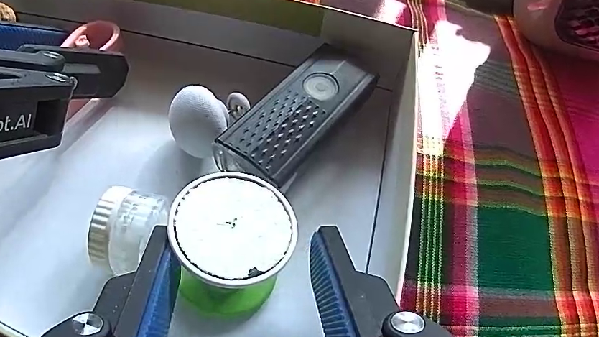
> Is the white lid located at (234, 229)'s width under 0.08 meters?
yes
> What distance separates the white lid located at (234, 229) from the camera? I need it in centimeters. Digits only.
11.2
